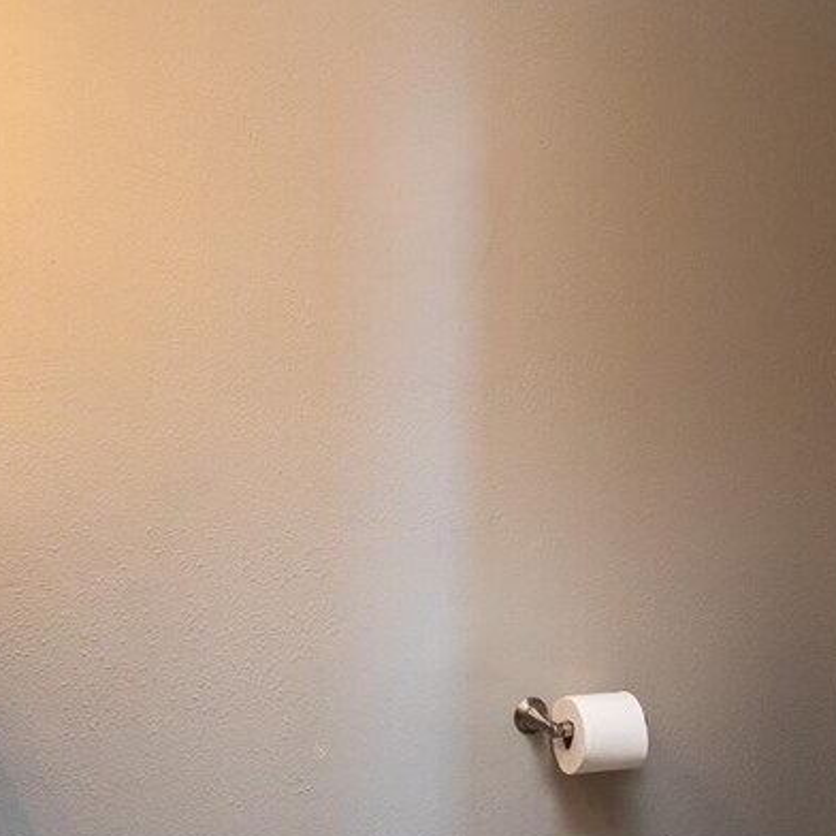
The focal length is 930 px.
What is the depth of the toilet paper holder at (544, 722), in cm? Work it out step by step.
Edge pixels: (513, 711), (574, 731)
Real size ≈ 10.3 cm
Size in the image = √((574 − 513)² + (731 − 711)²) = 64 px
Depth = focal length × real size ÷ size in the image = 930 × 10.3 ÷ 64 = 149.7 cm
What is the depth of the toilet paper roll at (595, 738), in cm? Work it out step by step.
Edge pixels: (553, 744), (649, 744)
Real size ≈ 14.9 cm
Size in the image = 649 − 553 = 96 px
Depth = focal length × real size ÷ size in the image = 930 × 14.9 ÷ 96 = 144.3 cm
